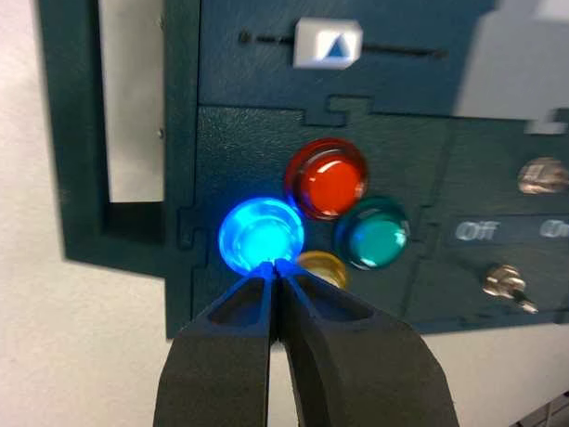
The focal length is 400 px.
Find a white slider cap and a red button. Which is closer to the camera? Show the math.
White slider cap: pixel (328, 44), depth ≈ 12.2 cm
Red button: pixel (326, 177), depth ≈ 14.5 cm
Comparison: 12.2 < 14.5
Closer: white slider cap
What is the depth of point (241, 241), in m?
0.148
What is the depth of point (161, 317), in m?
0.268
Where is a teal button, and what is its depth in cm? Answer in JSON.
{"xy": [372, 239], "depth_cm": 16.0}
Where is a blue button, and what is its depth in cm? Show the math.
Position in the image: (261, 236)
Edge pixels: (218, 247), (300, 220)
Apparent size = sqrt((300 - 218)^2 + (247 - 220)^2) = 86 px
True size ≈ 3.3 cm
Depth = focal length * true size / apparent size = 400 * 3.3 / 86 = 15.3 cm
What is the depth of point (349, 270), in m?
0.174
